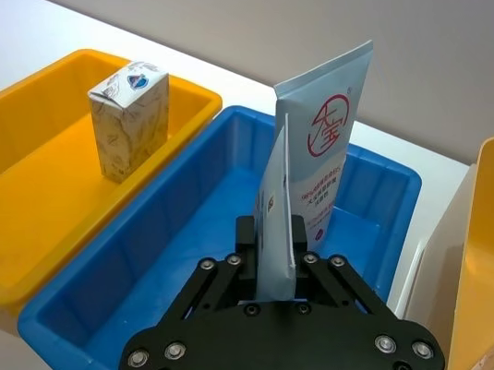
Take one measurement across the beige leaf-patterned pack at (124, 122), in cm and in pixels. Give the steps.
Physical size: about 6.3 cm
Endpoints: (93, 128), (168, 115)
Size in pixels = sqrt((168 - 93)^2 + (128 - 115)^2) = 76 px
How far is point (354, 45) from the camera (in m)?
0.371
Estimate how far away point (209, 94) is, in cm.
34.4
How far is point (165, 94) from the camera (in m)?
0.303
